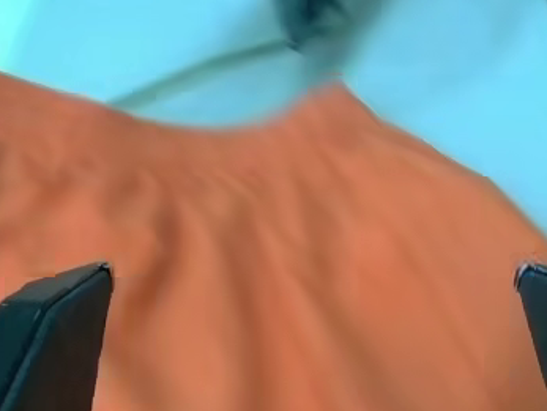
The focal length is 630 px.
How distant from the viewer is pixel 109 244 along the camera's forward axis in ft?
0.822

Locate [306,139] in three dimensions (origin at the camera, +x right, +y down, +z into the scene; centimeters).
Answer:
(1.5, -3.0, 28.7)

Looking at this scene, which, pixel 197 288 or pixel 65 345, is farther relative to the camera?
pixel 197 288

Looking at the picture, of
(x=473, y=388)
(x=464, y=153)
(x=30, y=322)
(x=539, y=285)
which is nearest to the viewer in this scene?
(x=30, y=322)

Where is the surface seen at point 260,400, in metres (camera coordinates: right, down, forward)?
(-0.004, 0.063, 0.196)

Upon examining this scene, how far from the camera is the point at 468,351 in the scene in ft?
0.641

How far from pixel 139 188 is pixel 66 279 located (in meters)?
0.187

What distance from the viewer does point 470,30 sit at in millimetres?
316

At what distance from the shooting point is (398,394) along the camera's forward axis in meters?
0.192

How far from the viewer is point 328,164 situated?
270mm

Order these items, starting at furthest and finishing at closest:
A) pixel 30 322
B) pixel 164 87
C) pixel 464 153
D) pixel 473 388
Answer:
1. pixel 164 87
2. pixel 464 153
3. pixel 473 388
4. pixel 30 322

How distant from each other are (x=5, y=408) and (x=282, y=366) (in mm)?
151

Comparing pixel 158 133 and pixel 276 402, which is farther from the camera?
pixel 158 133

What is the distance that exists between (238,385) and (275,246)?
62 millimetres

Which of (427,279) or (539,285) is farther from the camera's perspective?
(427,279)

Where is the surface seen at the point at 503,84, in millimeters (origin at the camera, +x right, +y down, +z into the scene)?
(102, -54, 284)

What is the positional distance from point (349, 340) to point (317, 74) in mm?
170

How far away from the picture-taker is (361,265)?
0.228 metres

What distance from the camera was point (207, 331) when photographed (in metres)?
0.214

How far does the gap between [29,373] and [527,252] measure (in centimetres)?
18.2

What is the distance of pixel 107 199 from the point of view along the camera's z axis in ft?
0.887

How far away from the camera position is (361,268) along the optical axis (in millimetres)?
227

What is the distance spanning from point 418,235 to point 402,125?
74 mm
